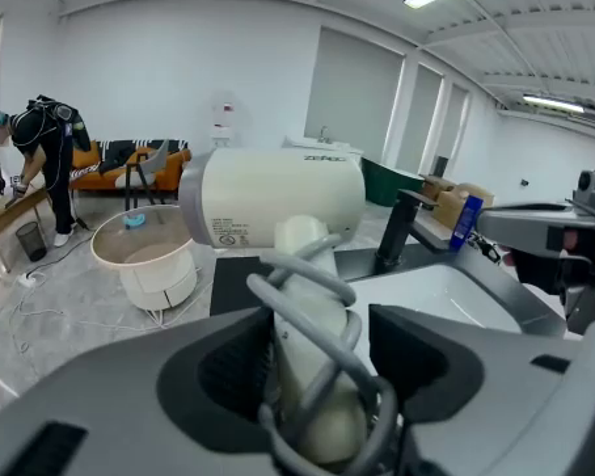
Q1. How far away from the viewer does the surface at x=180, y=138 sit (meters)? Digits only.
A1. 2.211

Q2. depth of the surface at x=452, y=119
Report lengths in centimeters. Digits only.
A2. 273.2

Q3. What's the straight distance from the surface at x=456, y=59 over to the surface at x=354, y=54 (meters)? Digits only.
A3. 1.836

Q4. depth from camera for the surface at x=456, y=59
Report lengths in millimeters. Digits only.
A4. 1831

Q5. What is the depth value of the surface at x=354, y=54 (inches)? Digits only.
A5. 79.2

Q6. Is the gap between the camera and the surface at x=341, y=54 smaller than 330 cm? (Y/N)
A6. Y.

